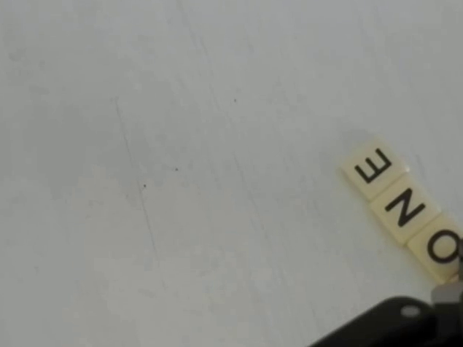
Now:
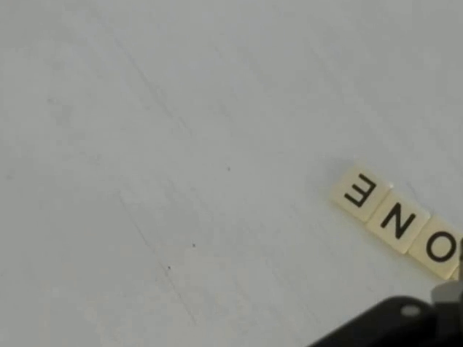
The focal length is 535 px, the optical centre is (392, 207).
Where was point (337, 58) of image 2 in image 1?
[379, 32]
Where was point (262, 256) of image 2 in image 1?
[256, 212]
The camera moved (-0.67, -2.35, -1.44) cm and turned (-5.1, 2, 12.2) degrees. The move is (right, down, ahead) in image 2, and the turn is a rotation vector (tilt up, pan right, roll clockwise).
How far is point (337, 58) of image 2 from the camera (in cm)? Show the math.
Same point in image 1: (379, 32)
Lens distortion: small
Without the rotation = (379, 32) rotated by (5.1, -2, -12.2) degrees = (316, -14)
Parallax in y = -14 − 58 = -72 px
Pixels from centre = -14 − 207 = -221 px
Depth = (focal length × move down − pixels from centre × move ahead) ÷ parallax = (535 × (-2.35) − (-221) × (-1.44)) ÷ (-72) = (-1257.25 − 318.24) ÷ (-72) = -1575.49 ÷ (-72) = 21.9 cm
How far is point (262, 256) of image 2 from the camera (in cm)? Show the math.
Same point in image 1: (256, 212)
Lens distortion: small
Without the rotation = (256, 212) rotated by (5.1, -2, -12.2) degrees = (235, 195)
Parallax in y = 195 − 256 = -61 px
Pixels from centre = 195 − 207 = -12 px
Depth = (focal length × move down − pixels from centre × move ahead) ÷ parallax = (535 × (-2.35) − (-12) × (-1.44)) ÷ (-61) = (-1257.25 − 17.28) ÷ (-61) = -1274.53 ÷ (-61) = 20.9 cm
